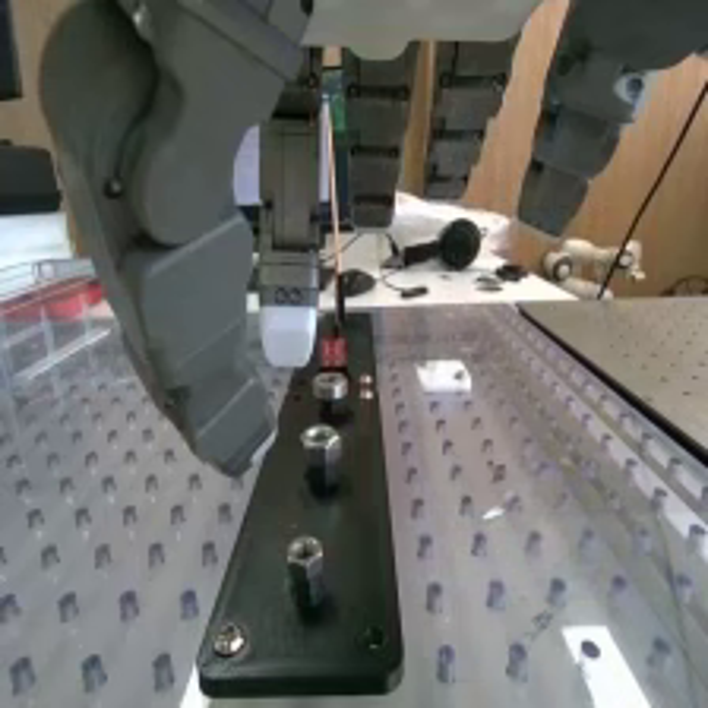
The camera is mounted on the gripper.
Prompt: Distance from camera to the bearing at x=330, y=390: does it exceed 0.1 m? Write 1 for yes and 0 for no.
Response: 1

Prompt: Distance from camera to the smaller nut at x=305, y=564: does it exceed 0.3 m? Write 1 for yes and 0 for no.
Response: 0

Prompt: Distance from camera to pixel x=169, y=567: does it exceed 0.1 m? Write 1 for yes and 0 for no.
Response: 1

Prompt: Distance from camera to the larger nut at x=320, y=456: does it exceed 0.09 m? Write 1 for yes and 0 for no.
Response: 1

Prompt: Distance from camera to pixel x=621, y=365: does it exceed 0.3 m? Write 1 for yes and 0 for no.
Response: 1

